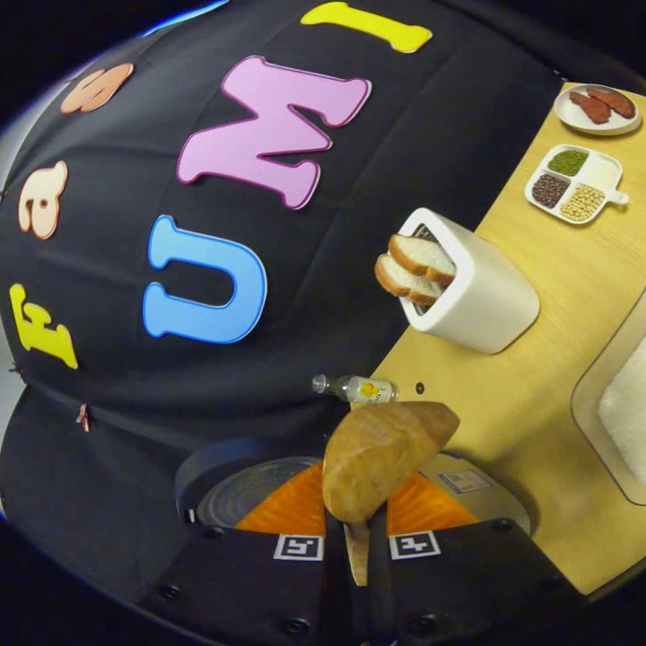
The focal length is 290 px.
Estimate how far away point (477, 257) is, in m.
0.296
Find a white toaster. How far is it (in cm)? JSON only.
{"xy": [485, 296], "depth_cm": 29.6}
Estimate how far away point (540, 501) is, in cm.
24.1
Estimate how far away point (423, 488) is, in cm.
9.6
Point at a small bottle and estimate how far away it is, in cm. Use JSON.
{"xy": [358, 389], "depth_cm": 57.1}
